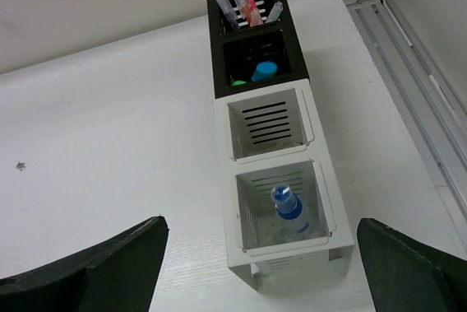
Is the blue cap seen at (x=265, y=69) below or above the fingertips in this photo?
above
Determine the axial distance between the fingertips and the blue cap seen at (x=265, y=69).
261 millimetres
